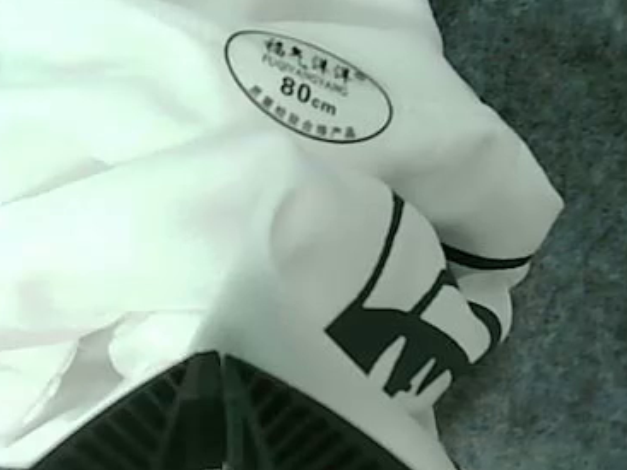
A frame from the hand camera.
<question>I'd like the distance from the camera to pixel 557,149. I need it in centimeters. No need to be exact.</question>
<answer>Approx. 20 cm.</answer>
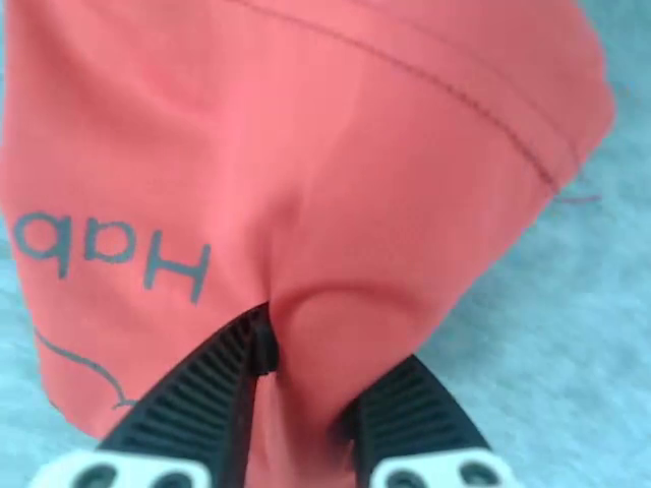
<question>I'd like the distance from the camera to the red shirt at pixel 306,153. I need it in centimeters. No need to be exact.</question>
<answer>Approx. 13 cm.</answer>
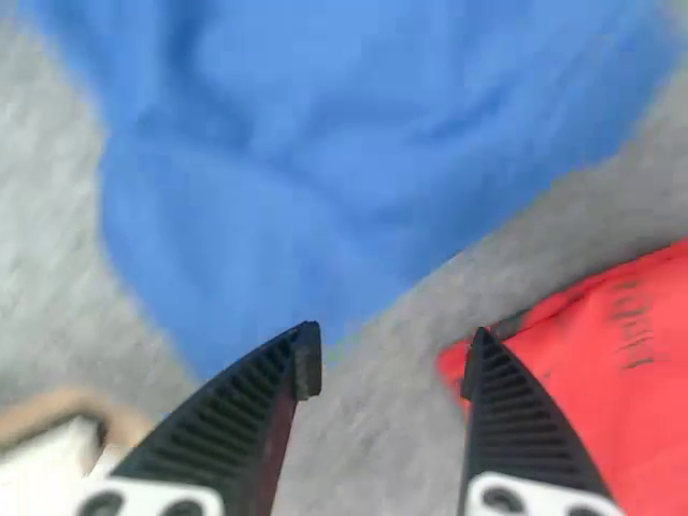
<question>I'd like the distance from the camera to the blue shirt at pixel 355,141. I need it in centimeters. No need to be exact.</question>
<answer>Approx. 19 cm.</answer>
